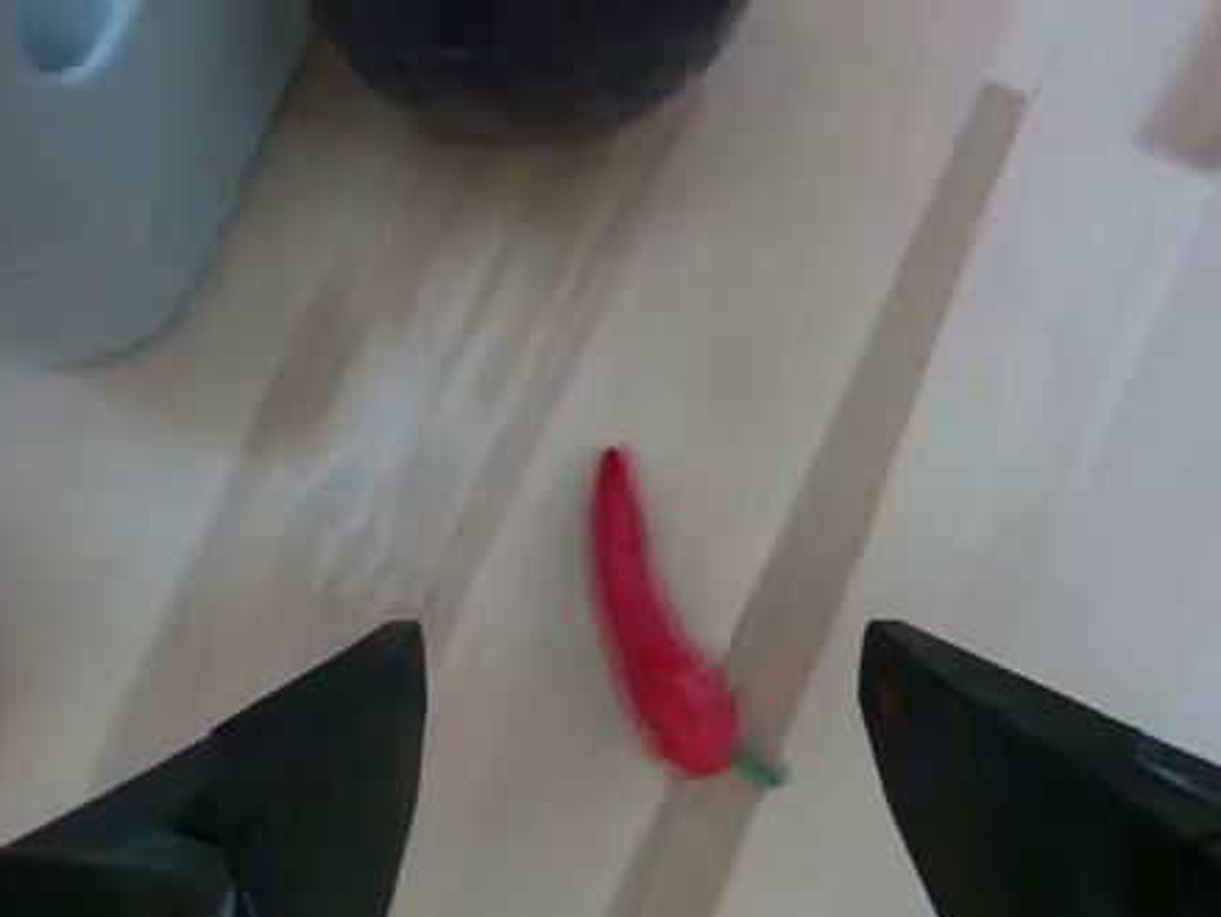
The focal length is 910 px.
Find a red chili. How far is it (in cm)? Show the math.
Position in the image: (656, 628)
Endpoints: (589, 504), (721, 772)
Size in the image = √((721 - 589)² + (772 - 504)²) = 299 px
Actual size ≈ 4.8 cm
Depth = focal length × actual size / size in the image = 910 × 4.8 / 299 = 14.6 cm
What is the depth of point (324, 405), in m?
0.157
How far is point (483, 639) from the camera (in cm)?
15.5
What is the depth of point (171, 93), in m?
0.124
